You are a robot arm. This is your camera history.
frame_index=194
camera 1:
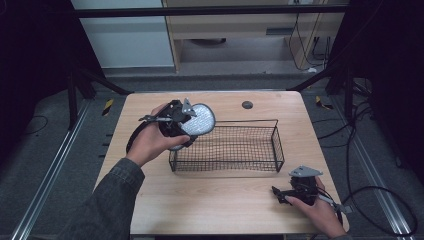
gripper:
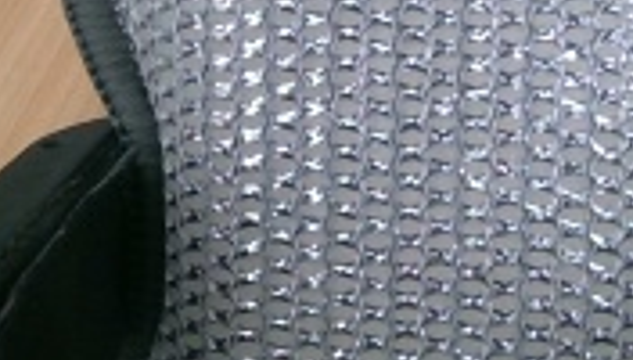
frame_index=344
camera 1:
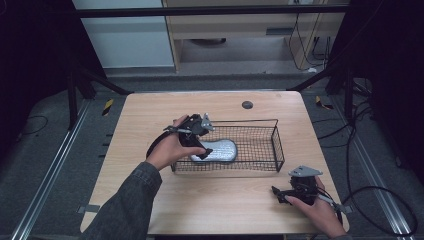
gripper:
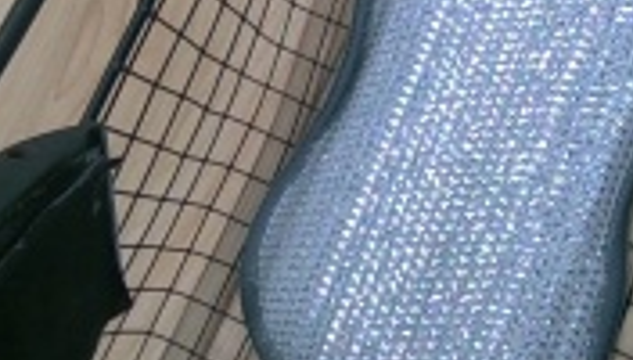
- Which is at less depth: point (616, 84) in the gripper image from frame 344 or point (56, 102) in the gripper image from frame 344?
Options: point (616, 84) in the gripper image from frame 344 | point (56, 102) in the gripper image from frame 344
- point (616, 84) in the gripper image from frame 344
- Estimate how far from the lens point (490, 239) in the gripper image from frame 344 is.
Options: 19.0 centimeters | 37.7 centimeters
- 19.0 centimeters
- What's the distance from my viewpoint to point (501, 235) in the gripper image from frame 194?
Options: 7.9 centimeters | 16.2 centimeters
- 7.9 centimeters
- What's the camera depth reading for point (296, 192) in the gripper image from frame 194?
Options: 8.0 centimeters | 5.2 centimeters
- 8.0 centimeters
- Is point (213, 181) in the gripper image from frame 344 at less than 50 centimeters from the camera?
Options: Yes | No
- Yes
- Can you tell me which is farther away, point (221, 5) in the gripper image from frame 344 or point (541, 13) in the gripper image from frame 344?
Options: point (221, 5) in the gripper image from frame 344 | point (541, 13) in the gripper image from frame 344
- point (221, 5) in the gripper image from frame 344
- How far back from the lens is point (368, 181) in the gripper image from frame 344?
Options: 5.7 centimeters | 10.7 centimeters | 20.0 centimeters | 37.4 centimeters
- 20.0 centimeters
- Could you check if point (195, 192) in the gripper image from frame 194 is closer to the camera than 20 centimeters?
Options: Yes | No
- Yes
